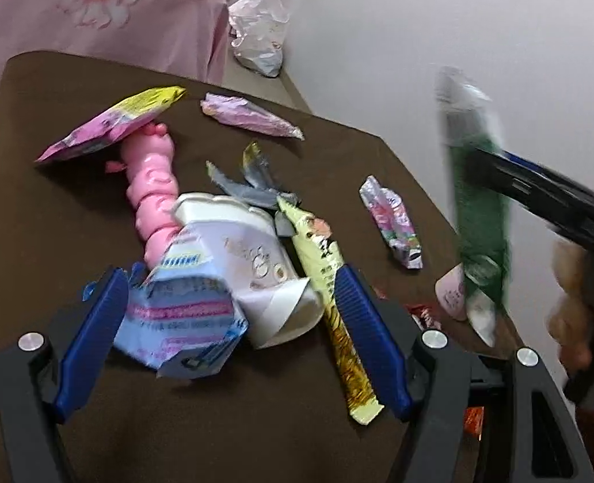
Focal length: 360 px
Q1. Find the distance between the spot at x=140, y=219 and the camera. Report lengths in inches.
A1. Close to 7.8 inches.

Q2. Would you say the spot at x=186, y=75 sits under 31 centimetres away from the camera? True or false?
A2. False.

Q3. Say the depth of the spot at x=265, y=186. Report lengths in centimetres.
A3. 29.0 centimetres or so.

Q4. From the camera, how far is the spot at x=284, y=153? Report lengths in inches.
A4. Estimated at 14.5 inches.

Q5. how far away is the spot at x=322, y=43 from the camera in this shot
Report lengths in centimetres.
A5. About 149.0 centimetres from the camera.

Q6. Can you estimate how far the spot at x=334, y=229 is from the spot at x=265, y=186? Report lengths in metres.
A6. roughly 0.077 metres

